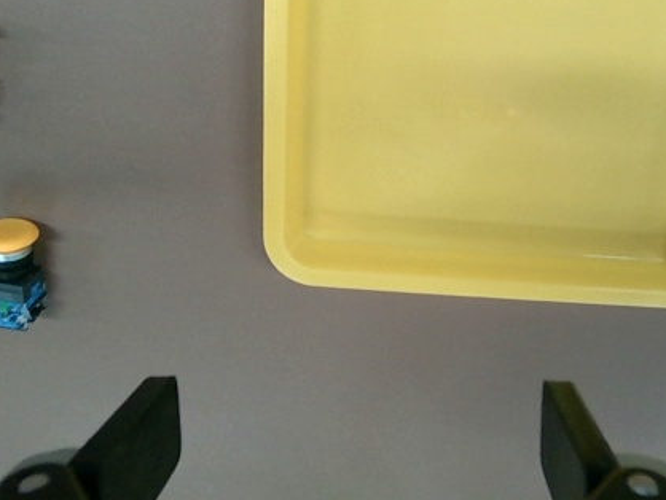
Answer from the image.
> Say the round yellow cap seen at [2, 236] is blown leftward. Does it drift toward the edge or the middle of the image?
The edge.
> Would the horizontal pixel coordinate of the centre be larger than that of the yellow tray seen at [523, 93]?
No.
